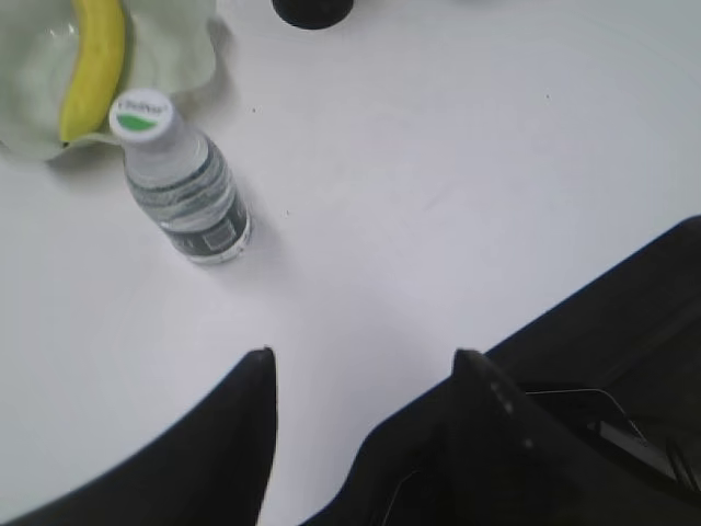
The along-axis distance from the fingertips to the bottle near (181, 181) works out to 191 mm.
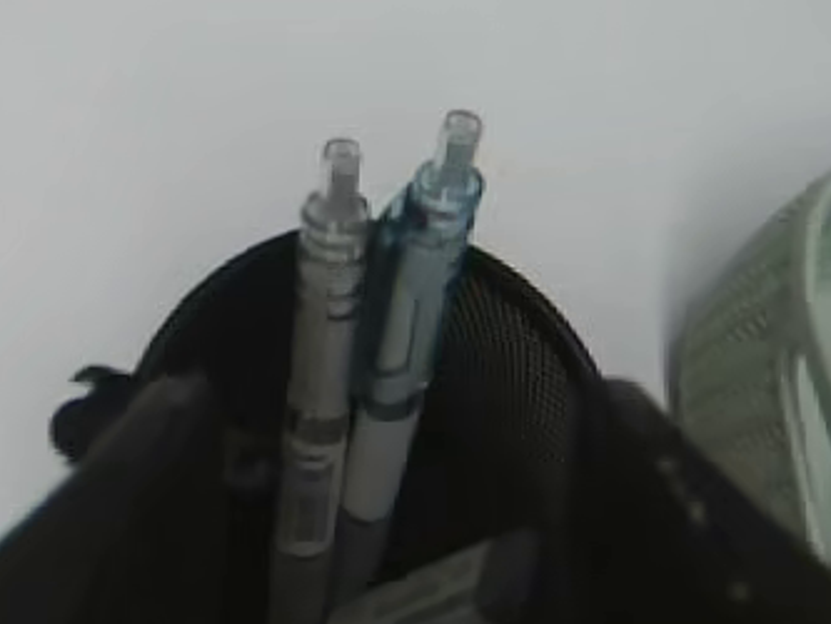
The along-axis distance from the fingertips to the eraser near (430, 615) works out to 62 mm.
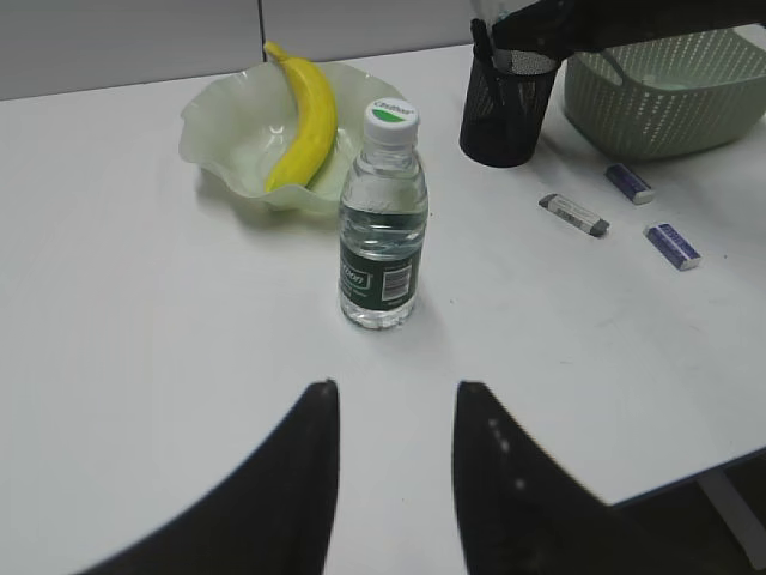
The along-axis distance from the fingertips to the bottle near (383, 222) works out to 248 mm.
